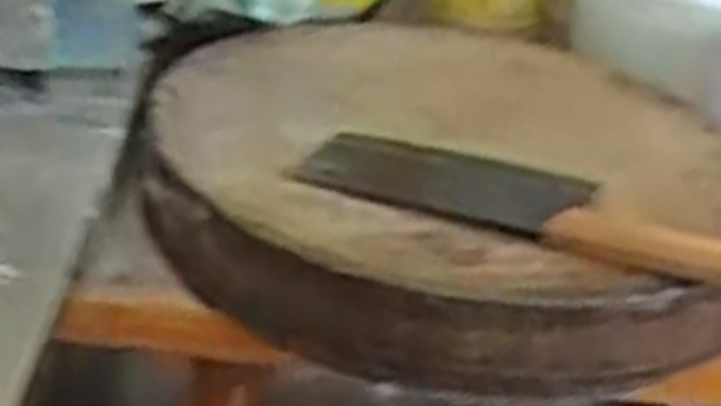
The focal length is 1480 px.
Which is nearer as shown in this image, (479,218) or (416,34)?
(479,218)

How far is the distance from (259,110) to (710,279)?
1.175 feet

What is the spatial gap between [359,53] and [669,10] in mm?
304

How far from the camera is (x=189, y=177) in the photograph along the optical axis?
37.53 inches

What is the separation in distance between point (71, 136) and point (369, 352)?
269 mm

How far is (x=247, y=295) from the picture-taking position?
0.88m

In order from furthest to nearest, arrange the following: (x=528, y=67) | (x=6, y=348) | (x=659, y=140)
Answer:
1. (x=528, y=67)
2. (x=659, y=140)
3. (x=6, y=348)

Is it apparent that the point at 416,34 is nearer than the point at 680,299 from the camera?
No

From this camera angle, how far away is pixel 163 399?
4.106 ft

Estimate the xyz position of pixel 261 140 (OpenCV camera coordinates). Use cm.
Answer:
(-7.1, -4.5, 105.5)

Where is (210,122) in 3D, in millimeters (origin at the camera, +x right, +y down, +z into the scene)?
(-107, -57, 1052)

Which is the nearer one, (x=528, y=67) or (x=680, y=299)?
(x=680, y=299)

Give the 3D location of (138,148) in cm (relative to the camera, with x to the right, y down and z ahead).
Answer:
(-15.2, -3.7, 100.6)

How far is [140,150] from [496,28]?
17.32 inches

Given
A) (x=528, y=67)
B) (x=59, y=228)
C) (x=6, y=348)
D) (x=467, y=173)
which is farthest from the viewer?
(x=528, y=67)

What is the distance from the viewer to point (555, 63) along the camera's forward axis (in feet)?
4.21

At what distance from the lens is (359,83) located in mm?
1177

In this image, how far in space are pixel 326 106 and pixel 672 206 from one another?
0.880ft

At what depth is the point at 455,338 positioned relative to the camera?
34.13 inches

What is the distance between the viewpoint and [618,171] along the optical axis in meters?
1.05

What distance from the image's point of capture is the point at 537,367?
2.973ft

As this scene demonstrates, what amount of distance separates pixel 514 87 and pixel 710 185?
207 mm

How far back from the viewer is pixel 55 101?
1.01 metres
